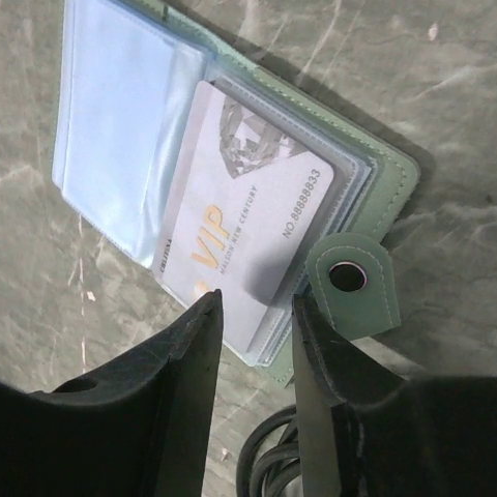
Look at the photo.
The separation between the fingertips and the thin credit card at (x=253, y=181) measures 4.0 cm.
